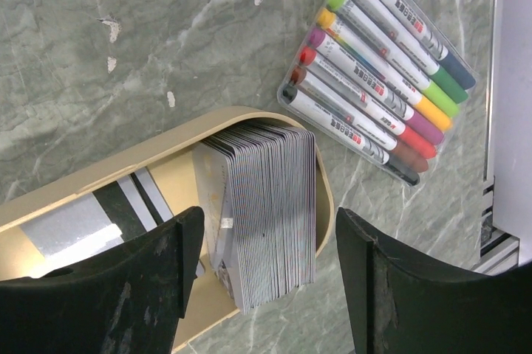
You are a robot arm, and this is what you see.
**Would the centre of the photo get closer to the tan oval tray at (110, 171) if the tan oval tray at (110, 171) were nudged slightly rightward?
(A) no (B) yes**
B

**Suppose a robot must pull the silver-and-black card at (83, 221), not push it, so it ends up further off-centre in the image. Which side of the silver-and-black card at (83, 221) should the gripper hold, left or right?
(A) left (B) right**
A

